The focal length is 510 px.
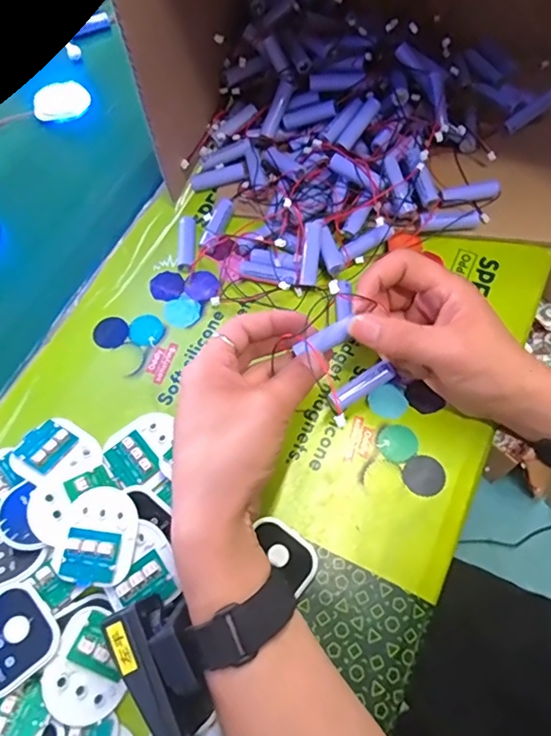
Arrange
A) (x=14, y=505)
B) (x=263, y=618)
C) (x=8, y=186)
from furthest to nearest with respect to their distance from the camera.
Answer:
(x=8, y=186) > (x=14, y=505) > (x=263, y=618)

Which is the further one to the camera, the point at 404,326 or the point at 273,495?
the point at 273,495

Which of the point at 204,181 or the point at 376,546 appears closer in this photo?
the point at 376,546

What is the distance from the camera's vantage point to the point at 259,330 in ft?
1.07

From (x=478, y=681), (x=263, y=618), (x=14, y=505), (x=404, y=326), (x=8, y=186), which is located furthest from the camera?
(x=8, y=186)

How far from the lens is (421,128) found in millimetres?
451

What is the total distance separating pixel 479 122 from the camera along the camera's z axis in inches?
19.47

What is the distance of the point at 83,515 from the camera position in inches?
12.87

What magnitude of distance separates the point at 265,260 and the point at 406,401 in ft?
0.53

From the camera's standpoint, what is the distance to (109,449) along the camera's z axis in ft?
1.21

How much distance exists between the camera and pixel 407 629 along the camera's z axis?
31.9 centimetres

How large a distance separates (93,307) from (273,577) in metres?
0.27

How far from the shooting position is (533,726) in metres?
0.42

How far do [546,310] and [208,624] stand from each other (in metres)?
1.13

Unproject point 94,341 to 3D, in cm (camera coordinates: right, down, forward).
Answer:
(-14.7, -2.2, 41.4)

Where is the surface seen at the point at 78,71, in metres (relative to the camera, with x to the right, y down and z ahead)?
(-0.231, -0.347, 0.600)

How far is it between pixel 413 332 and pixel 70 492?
0.808 ft

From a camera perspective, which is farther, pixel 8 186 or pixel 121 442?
pixel 8 186

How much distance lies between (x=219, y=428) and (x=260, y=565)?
7.8cm

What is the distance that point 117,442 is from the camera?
1.211 feet

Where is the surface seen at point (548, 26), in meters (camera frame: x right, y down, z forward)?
(0.248, -0.310, 0.464)

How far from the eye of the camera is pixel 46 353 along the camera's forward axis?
41.0cm

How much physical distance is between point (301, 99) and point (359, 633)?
0.44 m
